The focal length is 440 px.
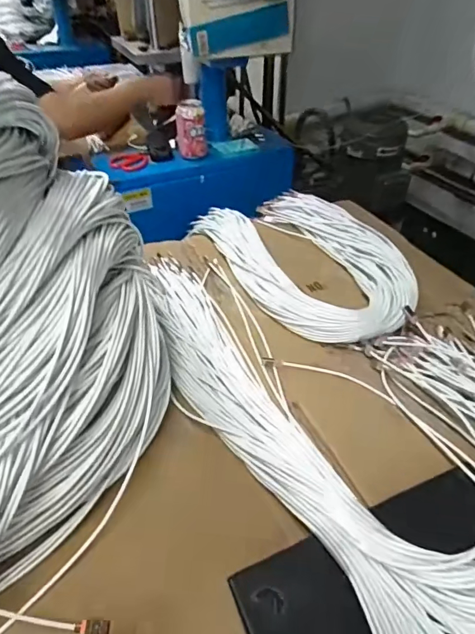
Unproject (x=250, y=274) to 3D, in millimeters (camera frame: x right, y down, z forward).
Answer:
(20, -64, 664)

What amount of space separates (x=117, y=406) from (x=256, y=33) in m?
0.816

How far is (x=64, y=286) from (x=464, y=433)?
1.329 ft

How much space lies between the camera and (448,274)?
722mm

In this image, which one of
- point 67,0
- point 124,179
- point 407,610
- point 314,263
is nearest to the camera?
point 407,610

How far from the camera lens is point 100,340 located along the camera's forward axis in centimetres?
37.6

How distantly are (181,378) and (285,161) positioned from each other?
74.1cm

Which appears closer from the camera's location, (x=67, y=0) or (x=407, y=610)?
(x=407, y=610)

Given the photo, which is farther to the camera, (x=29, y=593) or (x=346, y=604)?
(x=29, y=593)

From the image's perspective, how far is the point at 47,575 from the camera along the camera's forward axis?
0.377 m

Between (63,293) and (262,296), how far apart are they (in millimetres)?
351

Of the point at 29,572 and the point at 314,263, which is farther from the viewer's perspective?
the point at 314,263

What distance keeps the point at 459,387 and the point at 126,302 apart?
0.387 metres

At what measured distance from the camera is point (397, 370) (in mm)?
538

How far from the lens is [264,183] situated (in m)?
1.079

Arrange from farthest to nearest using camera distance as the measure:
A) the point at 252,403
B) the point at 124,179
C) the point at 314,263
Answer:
the point at 124,179 → the point at 314,263 → the point at 252,403

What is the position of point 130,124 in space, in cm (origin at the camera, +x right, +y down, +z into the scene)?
(-29.4, -52.8, 119.7)

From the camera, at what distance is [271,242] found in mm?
808

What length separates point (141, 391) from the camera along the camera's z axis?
415 mm

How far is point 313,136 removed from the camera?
6.547 feet

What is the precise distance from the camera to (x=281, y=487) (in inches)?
15.58

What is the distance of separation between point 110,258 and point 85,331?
0.259ft

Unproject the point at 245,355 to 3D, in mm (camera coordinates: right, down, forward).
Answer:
(11, 51, 570)
